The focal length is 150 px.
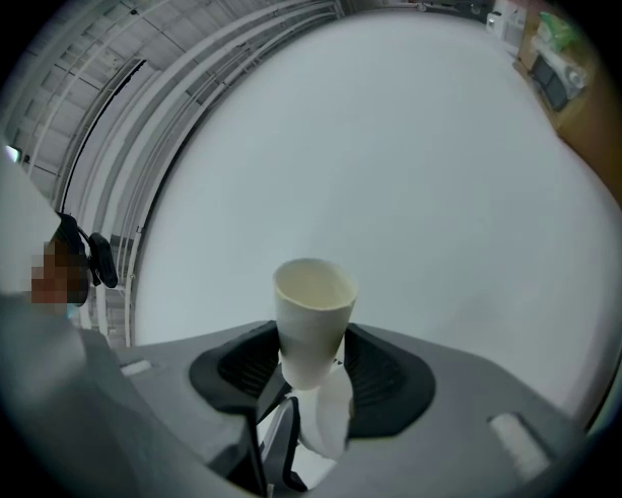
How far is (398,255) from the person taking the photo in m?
0.208

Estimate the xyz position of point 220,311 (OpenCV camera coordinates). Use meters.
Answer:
(-0.222, 0.156, 0.331)

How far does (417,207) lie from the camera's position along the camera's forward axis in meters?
0.207

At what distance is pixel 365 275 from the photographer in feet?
0.724

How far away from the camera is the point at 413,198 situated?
0.696 feet

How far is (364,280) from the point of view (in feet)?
0.722

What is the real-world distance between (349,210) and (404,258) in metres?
0.116

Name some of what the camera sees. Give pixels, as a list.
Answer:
- cardboard core (314, 303)

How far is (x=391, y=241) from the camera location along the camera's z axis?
0.215 meters

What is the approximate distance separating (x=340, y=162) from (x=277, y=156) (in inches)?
7.16

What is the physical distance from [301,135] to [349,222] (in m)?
0.284

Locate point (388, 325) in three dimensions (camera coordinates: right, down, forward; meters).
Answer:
(0.110, 0.110, 0.194)

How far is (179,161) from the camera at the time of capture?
0.848 m

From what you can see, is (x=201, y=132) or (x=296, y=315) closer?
(x=296, y=315)

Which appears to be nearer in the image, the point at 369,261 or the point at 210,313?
the point at 369,261

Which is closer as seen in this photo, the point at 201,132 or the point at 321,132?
the point at 321,132

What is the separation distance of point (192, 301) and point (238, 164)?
1.518 feet

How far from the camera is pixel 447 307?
166 millimetres
